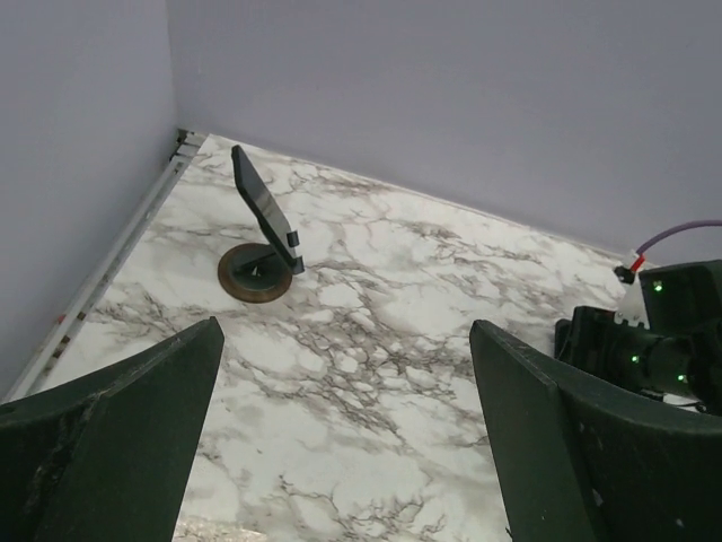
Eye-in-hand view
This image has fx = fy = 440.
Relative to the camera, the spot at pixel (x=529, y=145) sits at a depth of 0.671 meters.
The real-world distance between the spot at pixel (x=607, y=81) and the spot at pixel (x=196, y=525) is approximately 0.704 meters.
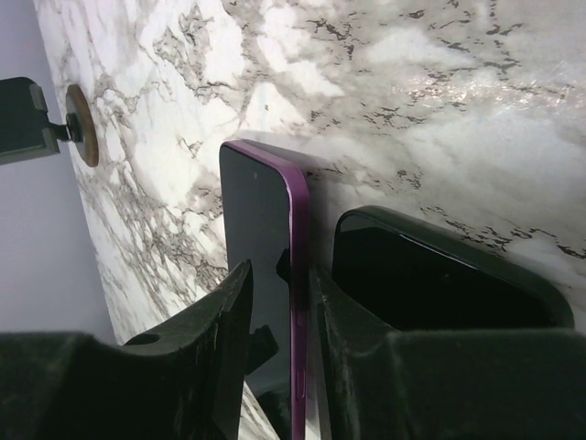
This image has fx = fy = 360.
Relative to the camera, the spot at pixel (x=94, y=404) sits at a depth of 0.037 meters.
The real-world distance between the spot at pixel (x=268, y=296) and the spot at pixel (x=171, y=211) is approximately 0.144 meters.
